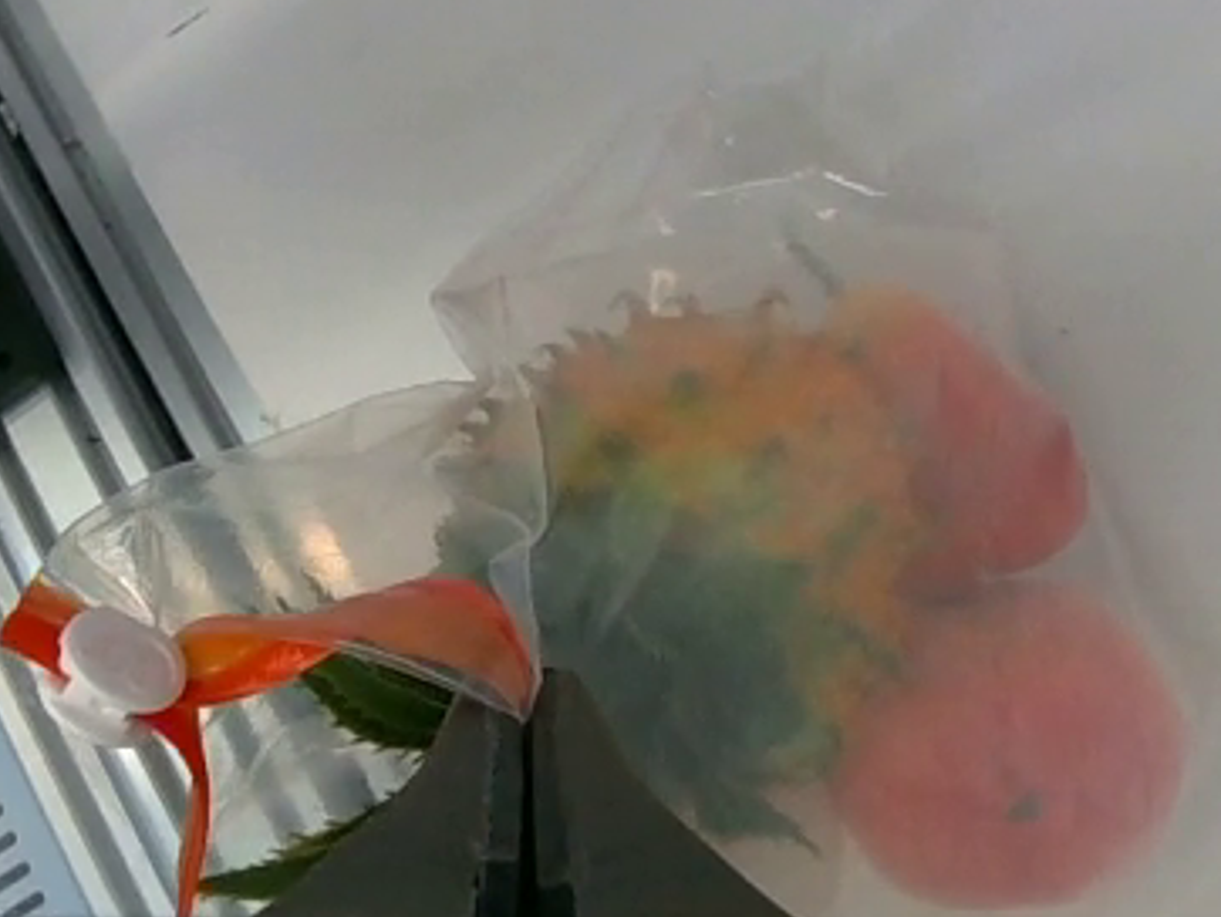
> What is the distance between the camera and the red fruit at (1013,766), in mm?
Roughly 363 mm.
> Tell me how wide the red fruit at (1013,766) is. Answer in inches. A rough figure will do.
Looks like 4 in.
